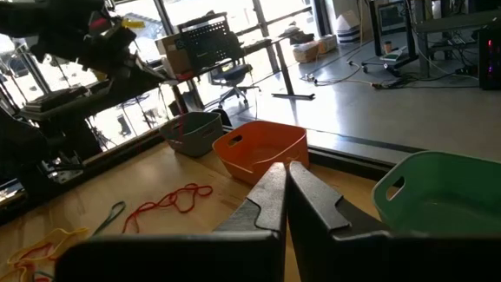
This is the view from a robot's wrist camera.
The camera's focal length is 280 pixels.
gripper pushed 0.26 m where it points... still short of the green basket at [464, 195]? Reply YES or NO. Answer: NO
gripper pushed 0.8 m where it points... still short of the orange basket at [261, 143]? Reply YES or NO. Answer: NO
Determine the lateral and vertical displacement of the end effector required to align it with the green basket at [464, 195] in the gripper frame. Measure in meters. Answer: Right: 0.187 m / down: 0.104 m
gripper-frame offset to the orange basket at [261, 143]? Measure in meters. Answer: Left: 0.013 m / down: 0.155 m / forward: 0.377 m
